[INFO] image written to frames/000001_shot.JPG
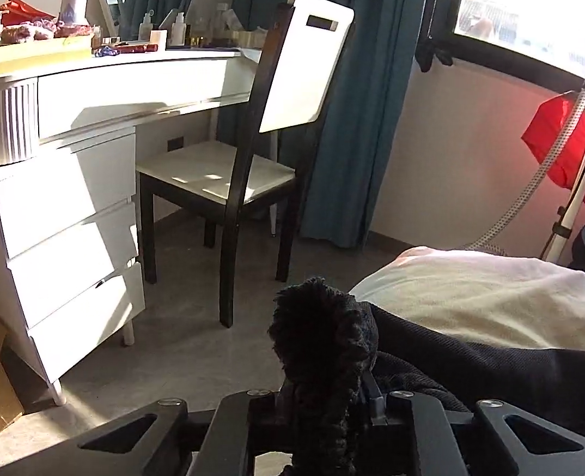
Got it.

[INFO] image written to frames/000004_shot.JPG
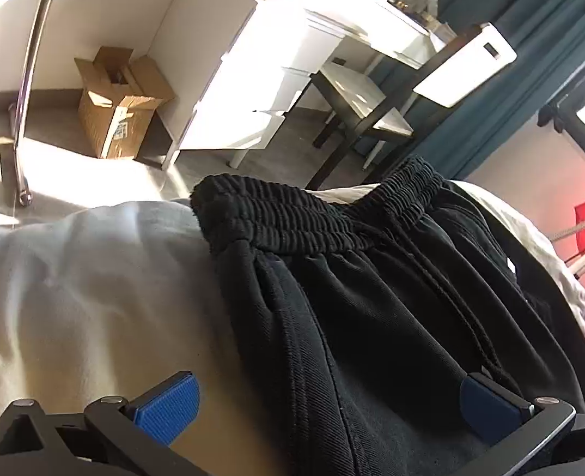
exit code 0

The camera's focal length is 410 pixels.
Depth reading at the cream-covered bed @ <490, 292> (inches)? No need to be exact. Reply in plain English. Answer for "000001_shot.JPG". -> 13 inches or so.
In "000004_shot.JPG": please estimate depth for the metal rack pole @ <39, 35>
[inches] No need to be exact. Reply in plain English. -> 29 inches.
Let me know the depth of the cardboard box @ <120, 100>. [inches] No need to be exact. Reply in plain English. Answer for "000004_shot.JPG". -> Depth: 40 inches.
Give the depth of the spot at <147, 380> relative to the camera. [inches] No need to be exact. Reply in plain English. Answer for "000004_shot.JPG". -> Close to 7 inches.
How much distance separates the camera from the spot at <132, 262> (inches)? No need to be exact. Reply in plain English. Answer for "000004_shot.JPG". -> The spot at <132, 262> sits about 9 inches away.
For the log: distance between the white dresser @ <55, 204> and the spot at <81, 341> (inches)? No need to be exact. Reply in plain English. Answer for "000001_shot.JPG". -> The distance is about 14 inches.
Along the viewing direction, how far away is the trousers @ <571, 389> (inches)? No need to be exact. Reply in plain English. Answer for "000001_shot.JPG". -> Close to 7 inches.
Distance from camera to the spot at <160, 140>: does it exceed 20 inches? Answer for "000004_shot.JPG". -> yes
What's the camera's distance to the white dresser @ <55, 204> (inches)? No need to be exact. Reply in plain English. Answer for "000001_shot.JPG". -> It's about 27 inches away.
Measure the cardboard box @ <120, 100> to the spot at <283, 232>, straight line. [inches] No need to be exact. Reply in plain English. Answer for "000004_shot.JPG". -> ~38 inches
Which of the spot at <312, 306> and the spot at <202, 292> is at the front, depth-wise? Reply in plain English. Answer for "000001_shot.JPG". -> The spot at <312, 306> is closest.
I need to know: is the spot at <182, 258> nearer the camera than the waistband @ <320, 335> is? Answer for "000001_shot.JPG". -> no
